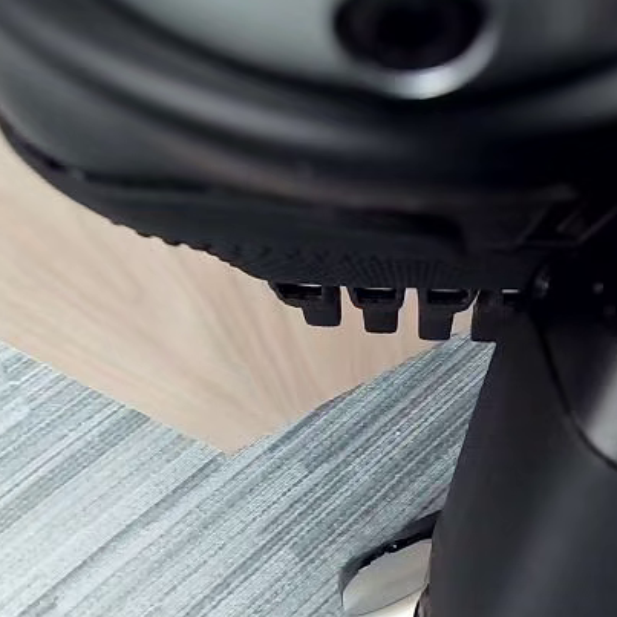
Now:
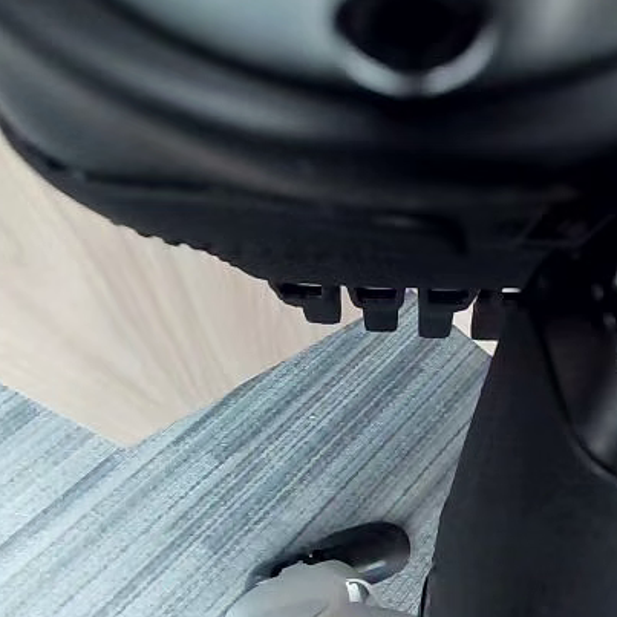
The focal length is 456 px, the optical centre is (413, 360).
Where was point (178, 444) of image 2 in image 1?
[273, 451]
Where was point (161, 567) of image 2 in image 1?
[253, 567]
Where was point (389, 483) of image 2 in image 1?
hidden
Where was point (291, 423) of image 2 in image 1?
[377, 437]
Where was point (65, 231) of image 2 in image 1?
[181, 275]
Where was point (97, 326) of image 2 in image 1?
[206, 354]
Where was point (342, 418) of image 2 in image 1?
[427, 436]
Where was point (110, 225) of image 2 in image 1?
[221, 267]
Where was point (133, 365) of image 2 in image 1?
[237, 385]
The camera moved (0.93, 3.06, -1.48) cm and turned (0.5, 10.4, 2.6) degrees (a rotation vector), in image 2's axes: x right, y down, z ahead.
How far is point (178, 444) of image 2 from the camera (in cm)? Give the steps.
Same point in image 1: (273, 451)
Lens distortion: small
Corrected for the turn = (273, 451) rotated by (-0.5, -10.4, -2.6) degrees = (180, 471)
Disparity in y = 471 − 444 = 27 px
Pixels from centre = 471 − 360 = 111 px
Depth = (focal length × move down − pixels from centre × move ahead) ÷ disparity = (456 × 3.06 − 111 × (-1.48)) ÷ 27 = (1395.36 − (-164.28)) ÷ 27 = 1559.64 ÷ 27 = 57.8 cm
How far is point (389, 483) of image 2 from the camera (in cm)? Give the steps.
Same point in image 1: hidden, so can't triangulate
Depth ≈ 59.3 cm
